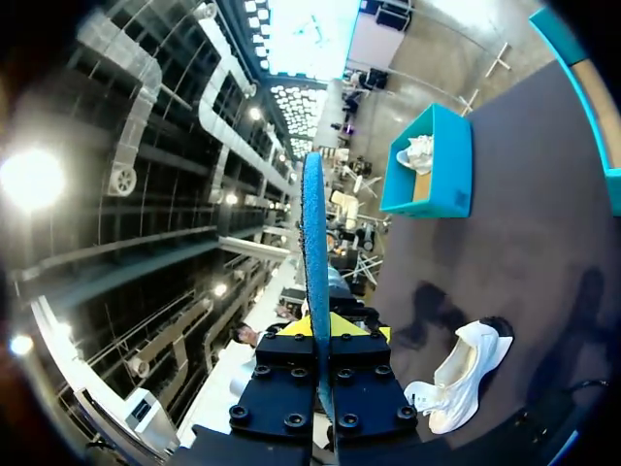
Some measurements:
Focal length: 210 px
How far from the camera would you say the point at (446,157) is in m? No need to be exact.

Approximately 0.4 metres.

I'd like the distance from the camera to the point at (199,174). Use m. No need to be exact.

Approximately 4.6 metres.

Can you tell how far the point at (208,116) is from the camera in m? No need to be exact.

Approximately 3.8 metres.

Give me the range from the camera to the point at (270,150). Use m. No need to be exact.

Approximately 7.0 metres.

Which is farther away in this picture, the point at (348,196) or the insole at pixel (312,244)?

The point at (348,196).

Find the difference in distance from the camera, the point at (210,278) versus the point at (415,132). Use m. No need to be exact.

Approximately 5.3 metres.

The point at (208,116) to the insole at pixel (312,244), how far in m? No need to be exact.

Approximately 5.6 metres.

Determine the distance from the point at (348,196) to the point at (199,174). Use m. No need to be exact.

Approximately 4.2 metres.

